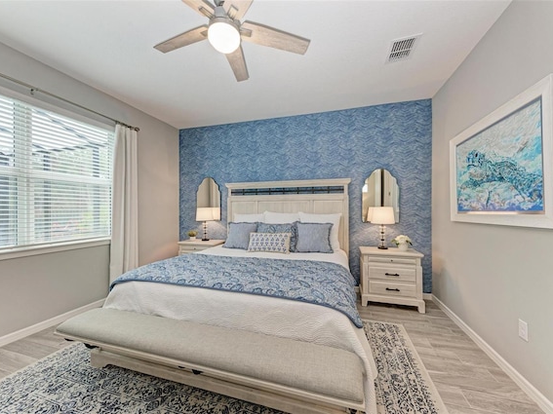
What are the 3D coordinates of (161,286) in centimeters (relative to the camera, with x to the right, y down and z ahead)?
(-89, 62, 183)

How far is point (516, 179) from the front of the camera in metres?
1.68

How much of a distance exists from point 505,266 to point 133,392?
112 inches

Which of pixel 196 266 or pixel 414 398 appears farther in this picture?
pixel 196 266

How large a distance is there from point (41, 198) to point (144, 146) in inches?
60.4

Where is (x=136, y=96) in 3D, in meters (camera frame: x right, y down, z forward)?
(-1.87, -1.47, 3.16)

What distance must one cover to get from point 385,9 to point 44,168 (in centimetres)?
349

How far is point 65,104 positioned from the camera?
2.66m

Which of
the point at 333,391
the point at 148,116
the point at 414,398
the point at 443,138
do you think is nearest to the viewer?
the point at 333,391

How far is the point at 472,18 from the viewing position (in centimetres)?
188

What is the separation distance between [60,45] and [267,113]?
2.40 metres

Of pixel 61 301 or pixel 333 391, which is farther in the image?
pixel 61 301

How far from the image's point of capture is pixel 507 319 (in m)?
1.79

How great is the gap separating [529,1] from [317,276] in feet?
7.87

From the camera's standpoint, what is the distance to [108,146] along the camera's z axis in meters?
3.16

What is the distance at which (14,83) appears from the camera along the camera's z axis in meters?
2.23

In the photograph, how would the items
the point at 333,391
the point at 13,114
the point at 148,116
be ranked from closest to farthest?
the point at 333,391
the point at 13,114
the point at 148,116

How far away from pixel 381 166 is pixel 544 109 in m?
2.00

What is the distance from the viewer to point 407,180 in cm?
336

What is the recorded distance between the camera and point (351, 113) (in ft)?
11.7

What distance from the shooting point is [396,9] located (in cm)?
177

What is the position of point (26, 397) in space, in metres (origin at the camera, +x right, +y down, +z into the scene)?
(-1.63, 1.25, 1.54)

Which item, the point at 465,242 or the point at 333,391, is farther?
the point at 465,242
